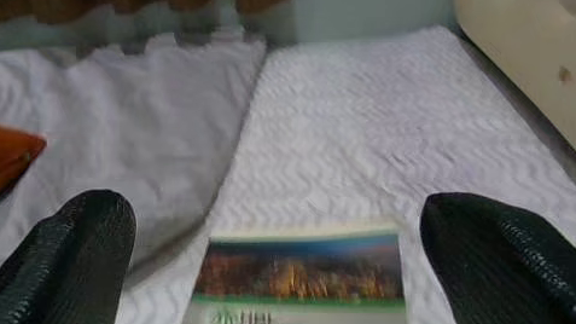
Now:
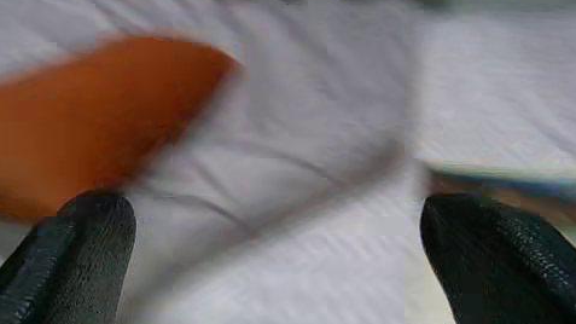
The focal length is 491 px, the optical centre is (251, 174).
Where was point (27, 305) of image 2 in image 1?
on the gripper
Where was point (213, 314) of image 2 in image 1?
out of view
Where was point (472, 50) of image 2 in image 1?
[303, 88]
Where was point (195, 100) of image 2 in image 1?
out of view
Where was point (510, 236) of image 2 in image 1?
on the gripper
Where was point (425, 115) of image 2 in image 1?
[234, 171]
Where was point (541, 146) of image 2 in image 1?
[342, 193]
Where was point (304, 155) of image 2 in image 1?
hidden
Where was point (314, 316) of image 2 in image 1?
out of view
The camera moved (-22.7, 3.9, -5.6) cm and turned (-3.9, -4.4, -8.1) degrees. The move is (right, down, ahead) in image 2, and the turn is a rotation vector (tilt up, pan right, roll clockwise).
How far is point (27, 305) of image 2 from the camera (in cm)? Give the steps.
Match in image 1: it moves with the camera, so can't triangulate
Depth ≈ 6.2 cm
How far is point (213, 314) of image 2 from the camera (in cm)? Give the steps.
Match in image 1: out of view, so can't triangulate
Depth ≈ 45.4 cm
